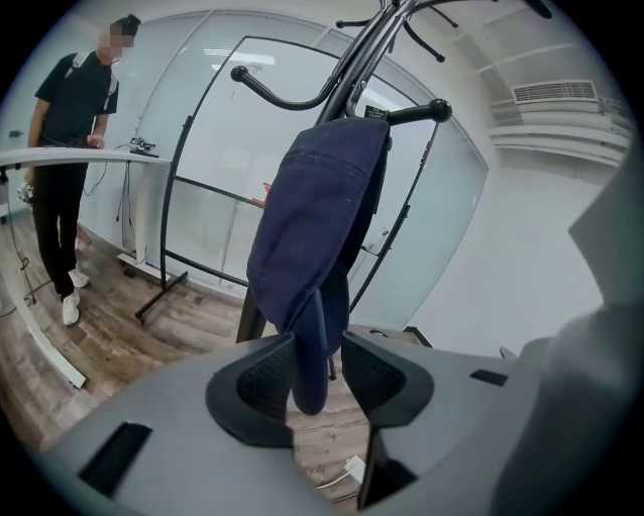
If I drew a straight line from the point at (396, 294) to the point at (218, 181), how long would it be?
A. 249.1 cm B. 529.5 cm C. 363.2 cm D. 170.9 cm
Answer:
D
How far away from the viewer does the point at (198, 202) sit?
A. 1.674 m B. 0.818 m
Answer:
B
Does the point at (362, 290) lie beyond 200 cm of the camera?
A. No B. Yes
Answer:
A
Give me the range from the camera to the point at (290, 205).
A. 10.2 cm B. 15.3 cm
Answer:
A
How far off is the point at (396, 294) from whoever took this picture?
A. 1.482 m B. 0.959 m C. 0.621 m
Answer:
A
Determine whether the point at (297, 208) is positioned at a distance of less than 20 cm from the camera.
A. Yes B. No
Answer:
A
